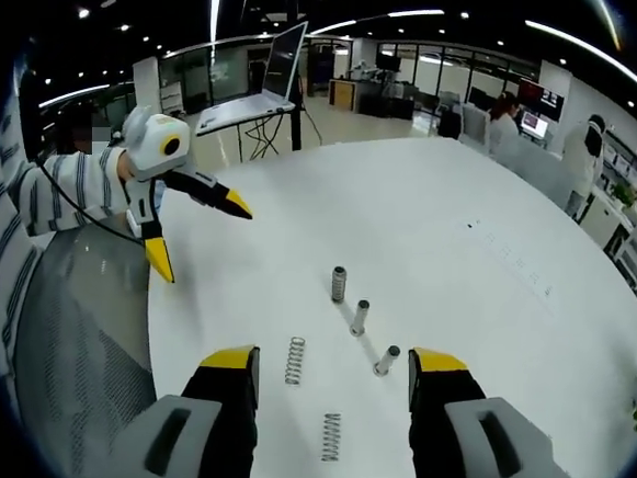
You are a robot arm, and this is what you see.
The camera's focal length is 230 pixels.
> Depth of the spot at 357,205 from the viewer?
about 0.447m
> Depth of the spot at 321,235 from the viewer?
about 0.380m
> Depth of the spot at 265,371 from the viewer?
about 0.216m
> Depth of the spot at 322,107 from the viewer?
about 4.583m
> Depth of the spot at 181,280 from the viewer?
about 0.307m
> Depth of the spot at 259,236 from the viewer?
about 0.379m
